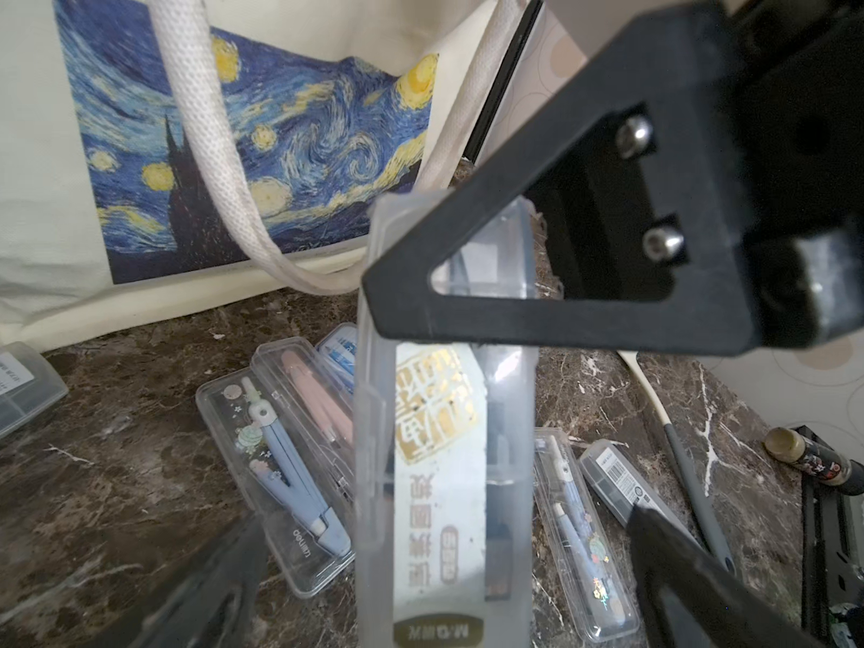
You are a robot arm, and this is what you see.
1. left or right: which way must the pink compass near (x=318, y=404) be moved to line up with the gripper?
right
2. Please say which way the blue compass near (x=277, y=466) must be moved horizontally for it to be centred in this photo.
right
